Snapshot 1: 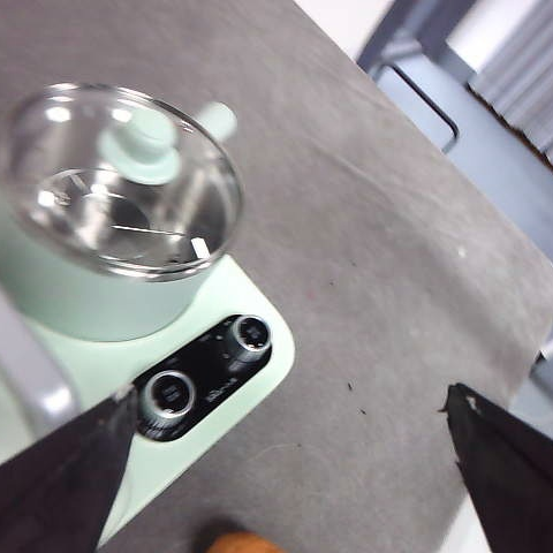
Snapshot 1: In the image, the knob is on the left.
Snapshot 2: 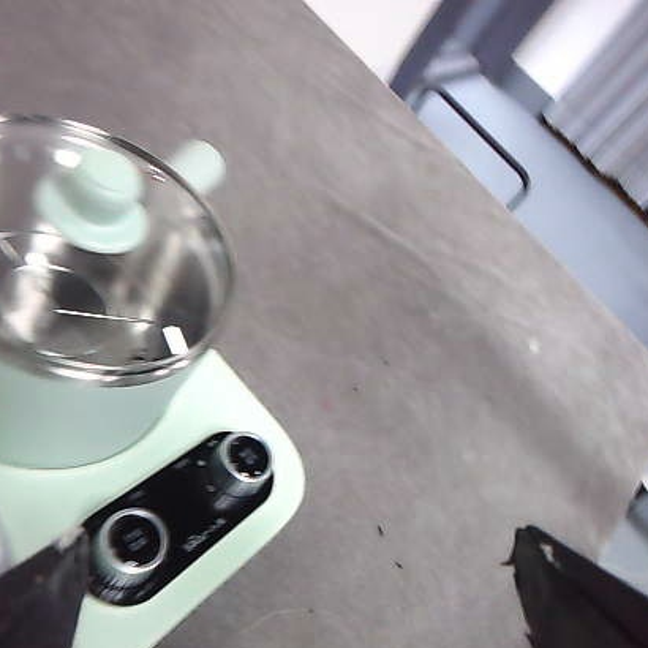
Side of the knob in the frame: left.
